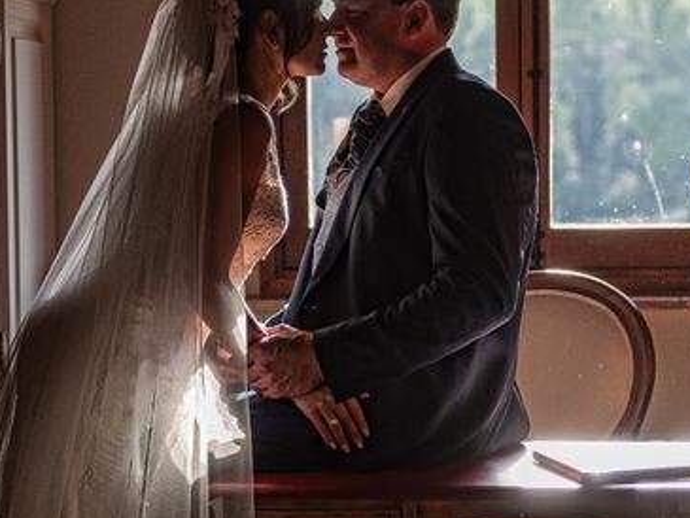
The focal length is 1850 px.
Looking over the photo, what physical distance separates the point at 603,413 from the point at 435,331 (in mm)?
1555

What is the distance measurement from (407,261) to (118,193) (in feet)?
1.67

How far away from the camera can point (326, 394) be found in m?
3.13

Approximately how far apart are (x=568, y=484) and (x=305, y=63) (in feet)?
2.85

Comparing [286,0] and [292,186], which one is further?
[292,186]

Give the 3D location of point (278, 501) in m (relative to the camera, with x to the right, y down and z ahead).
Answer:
(-0.11, 0.40, 3.02)

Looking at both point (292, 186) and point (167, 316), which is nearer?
point (167, 316)

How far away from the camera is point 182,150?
3.07 m

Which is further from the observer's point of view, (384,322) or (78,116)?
(78,116)

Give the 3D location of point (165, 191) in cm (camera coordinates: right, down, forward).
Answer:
(-30, -11, 307)

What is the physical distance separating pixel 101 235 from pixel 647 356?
177 centimetres

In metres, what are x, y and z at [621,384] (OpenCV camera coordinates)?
(0.67, 0.31, 4.50)

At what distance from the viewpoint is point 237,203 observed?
3.09m

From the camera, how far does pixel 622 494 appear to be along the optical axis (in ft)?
9.70

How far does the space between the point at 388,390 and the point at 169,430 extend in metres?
0.40

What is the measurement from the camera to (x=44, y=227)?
183 inches

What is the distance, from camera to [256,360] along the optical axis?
3158 mm

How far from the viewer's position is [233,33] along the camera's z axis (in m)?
3.10

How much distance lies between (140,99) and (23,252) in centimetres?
134

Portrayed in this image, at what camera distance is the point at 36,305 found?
312 cm

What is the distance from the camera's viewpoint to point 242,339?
310 centimetres
